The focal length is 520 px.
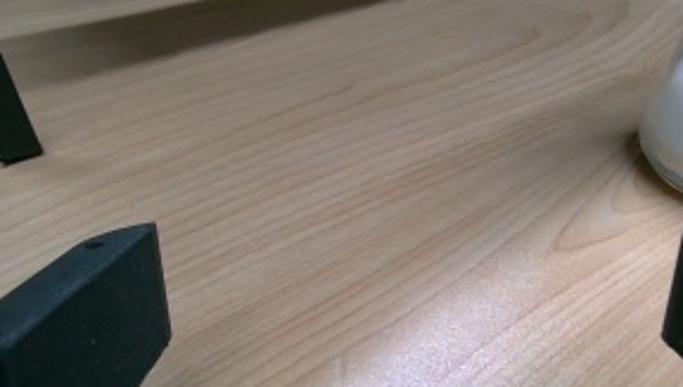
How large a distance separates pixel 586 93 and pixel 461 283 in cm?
18.9

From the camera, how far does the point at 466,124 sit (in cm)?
27.9

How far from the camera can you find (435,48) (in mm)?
371

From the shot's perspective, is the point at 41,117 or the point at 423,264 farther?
the point at 41,117

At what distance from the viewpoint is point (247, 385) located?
15.3cm

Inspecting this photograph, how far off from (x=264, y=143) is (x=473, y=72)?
0.155m

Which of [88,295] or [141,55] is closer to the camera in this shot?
[88,295]

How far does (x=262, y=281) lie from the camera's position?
18.5 cm

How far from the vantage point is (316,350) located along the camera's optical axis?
0.162 meters

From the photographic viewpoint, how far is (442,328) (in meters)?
0.168

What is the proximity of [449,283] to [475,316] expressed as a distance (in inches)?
0.65

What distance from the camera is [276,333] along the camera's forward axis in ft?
0.551

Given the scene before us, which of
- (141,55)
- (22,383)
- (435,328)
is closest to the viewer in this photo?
(22,383)

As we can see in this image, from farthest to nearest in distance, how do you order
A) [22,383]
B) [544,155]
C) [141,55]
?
[141,55], [544,155], [22,383]

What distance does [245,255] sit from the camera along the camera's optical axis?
0.197 meters

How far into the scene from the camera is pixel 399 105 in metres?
0.298

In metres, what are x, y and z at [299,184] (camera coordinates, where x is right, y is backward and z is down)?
(-0.018, -0.235, -0.004)

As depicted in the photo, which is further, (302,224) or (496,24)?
(496,24)

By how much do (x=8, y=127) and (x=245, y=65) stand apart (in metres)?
0.147

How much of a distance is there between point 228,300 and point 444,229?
0.292 feet

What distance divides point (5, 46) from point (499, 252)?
0.378m

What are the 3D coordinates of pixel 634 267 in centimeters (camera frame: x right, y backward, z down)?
(11.1, -18.9, 2.8)

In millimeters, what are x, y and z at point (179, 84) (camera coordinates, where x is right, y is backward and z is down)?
(-100, -323, -67)
